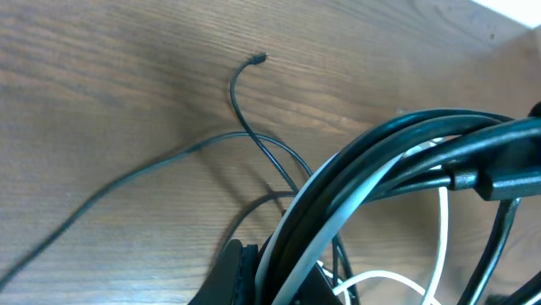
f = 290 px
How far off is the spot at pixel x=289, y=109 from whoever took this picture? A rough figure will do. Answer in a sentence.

The range from the camera to the spot at pixel x=289, y=109 is 36 centimeters.

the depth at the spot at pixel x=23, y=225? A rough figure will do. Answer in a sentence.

The depth at the spot at pixel x=23, y=225 is 22 centimeters.

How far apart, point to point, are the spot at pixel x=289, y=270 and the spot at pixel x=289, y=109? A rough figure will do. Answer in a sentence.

The actual distance between the spot at pixel x=289, y=270 and the spot at pixel x=289, y=109 is close to 30 centimeters.

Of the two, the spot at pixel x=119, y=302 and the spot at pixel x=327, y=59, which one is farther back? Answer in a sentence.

Of the pair the spot at pixel x=119, y=302 and the spot at pixel x=327, y=59, the one farther out is the spot at pixel x=327, y=59.

